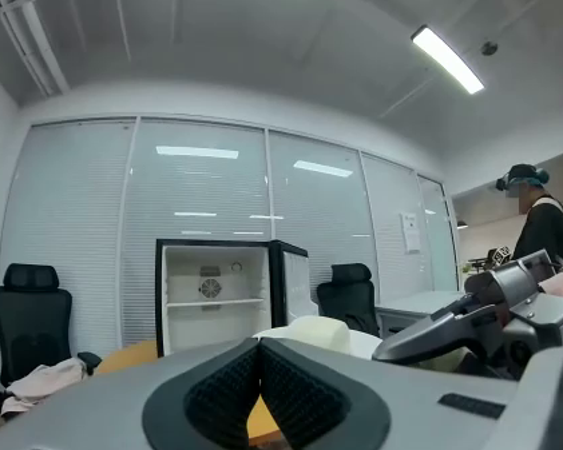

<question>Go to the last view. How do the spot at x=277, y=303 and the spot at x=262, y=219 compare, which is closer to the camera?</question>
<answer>the spot at x=277, y=303</answer>
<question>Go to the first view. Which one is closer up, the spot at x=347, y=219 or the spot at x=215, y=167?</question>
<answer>the spot at x=215, y=167</answer>
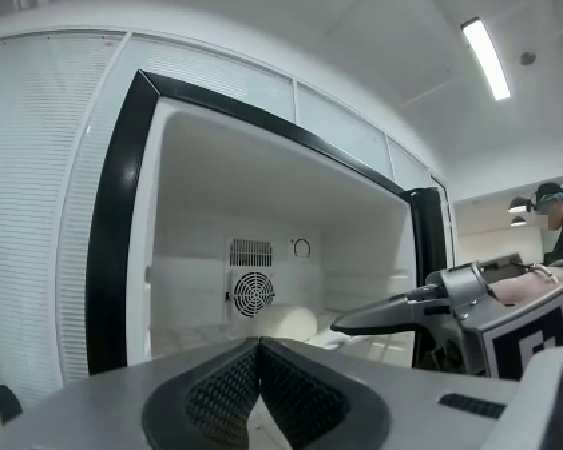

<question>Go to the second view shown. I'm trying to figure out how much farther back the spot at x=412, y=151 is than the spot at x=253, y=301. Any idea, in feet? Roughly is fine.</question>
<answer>approx. 6 feet</answer>
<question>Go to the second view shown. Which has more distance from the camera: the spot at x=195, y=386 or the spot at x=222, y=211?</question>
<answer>the spot at x=222, y=211</answer>
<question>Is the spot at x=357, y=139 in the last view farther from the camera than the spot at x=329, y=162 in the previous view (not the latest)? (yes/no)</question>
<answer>no</answer>
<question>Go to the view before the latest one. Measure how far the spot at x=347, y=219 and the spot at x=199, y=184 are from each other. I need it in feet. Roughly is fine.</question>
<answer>approx. 4 feet</answer>
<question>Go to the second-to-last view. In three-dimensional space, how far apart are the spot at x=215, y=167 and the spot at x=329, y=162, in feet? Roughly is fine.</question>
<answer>approx. 4 feet</answer>
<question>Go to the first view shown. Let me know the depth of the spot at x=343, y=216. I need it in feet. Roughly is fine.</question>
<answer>approx. 6 feet</answer>
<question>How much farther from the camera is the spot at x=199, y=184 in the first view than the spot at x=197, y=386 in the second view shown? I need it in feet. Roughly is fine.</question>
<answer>4 feet</answer>
